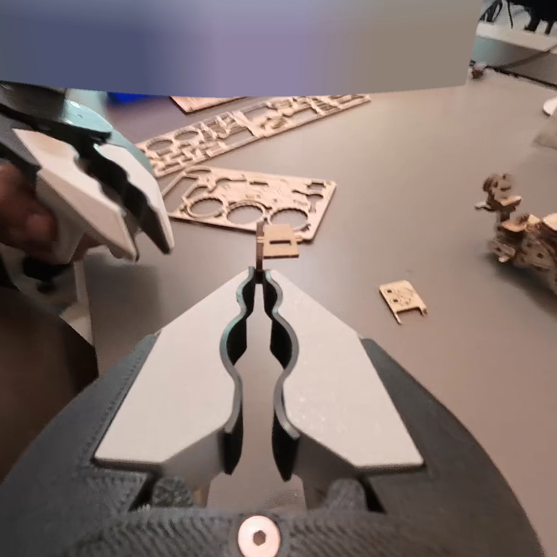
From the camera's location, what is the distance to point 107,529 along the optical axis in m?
0.047

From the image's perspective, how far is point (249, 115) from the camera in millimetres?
479

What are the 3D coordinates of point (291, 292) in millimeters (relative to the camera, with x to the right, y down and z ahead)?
(4, 5, 115)

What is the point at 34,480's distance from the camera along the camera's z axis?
0.184 ft

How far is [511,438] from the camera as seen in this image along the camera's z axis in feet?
0.575

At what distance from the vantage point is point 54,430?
65mm

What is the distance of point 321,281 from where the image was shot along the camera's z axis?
260mm

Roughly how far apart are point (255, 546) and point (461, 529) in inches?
1.30

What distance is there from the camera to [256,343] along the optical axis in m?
0.223

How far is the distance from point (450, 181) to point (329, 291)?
0.183m

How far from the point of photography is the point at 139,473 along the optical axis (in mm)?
59

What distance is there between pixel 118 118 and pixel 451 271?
495 mm

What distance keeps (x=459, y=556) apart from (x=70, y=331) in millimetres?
273

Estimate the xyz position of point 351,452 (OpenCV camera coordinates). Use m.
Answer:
(0.014, 0.033, 0.064)

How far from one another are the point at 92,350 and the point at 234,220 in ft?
0.531

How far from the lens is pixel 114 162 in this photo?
21.1cm

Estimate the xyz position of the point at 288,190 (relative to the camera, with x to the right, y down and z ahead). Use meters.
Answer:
(0.008, -0.084, 0.342)

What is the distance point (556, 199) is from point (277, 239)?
0.289 metres
